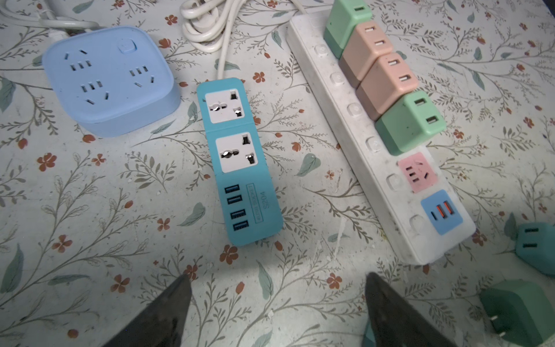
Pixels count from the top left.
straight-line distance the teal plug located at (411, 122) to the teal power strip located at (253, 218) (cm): 16
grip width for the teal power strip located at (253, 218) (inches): 2
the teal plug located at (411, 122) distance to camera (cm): 17
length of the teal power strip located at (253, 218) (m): 0.16
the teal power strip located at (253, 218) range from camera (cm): 17
